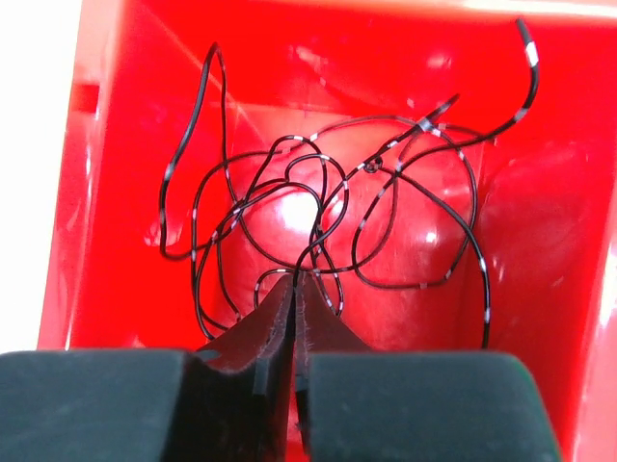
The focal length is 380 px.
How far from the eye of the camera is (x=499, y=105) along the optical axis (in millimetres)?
139

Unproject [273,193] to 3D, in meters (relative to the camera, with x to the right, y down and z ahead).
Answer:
(-0.017, -0.018, 0.170)

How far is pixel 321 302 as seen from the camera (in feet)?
0.361

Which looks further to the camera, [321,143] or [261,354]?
[321,143]

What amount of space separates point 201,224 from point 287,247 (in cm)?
3.8

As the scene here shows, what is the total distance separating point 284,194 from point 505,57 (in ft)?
0.318

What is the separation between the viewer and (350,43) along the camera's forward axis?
0.120m

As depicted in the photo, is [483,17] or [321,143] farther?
[321,143]

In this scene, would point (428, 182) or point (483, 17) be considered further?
point (428, 182)

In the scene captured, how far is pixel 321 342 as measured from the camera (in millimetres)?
82

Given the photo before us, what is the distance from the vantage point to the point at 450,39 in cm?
11.3

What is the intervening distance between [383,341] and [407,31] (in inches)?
4.70

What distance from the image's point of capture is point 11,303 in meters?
0.170

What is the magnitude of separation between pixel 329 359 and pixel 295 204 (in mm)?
138

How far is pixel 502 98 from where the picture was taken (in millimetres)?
135

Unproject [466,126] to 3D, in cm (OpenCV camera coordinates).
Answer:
(6.5, -4.5, 15.8)

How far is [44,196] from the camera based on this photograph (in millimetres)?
167
